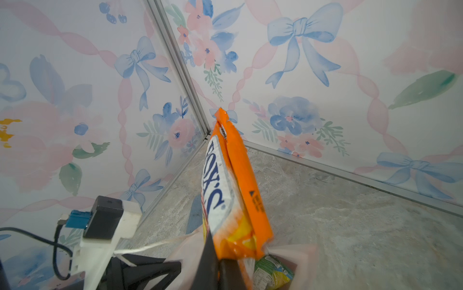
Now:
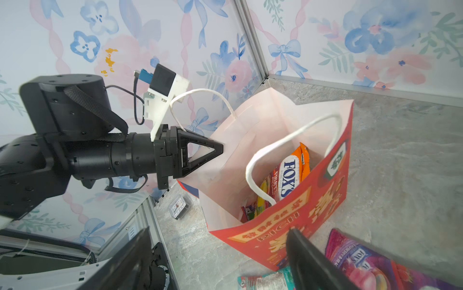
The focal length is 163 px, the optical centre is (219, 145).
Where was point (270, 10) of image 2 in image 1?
[211, 84]
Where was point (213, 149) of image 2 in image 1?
[166, 274]
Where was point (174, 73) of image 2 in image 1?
[121, 211]
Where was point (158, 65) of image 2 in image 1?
[97, 210]
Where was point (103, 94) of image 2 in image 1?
moved
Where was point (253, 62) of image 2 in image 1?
[195, 119]
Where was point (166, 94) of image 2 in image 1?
[108, 239]
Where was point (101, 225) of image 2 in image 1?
out of view
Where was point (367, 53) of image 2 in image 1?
[285, 132]
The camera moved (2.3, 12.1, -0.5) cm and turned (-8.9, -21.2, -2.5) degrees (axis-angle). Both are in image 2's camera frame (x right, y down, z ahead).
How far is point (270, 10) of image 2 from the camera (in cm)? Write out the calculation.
Same point in image 1: (211, 84)
Lens distortion: small, but non-square pixels can throw off triangulation
Estimated depth ~ 53.3 cm
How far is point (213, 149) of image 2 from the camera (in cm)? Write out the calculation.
Same point in image 1: (166, 274)
Lens distortion: small, but non-square pixels can throw off triangulation
Estimated depth ~ 26.7 cm
